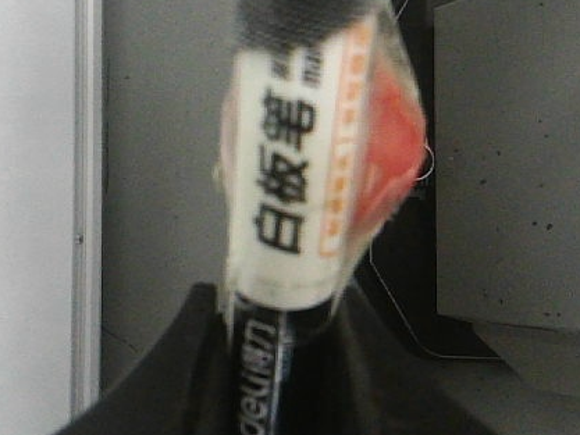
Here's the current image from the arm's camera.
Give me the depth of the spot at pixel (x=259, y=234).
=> Approx. 9.3 centimetres
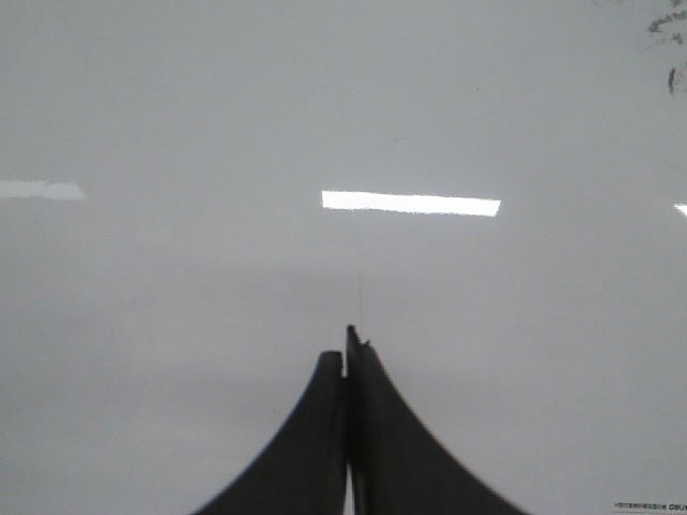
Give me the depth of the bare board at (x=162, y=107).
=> Approx. 31.8 centimetres
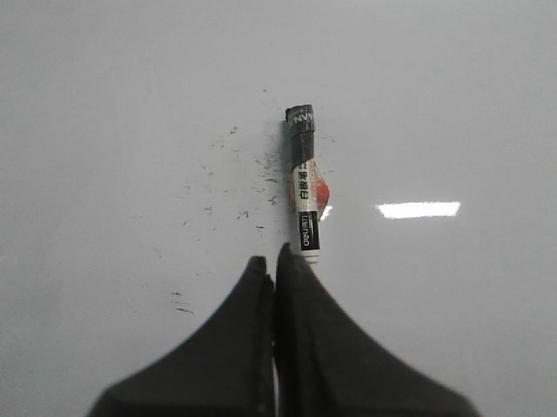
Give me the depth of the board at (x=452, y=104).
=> Approx. 34.2 centimetres
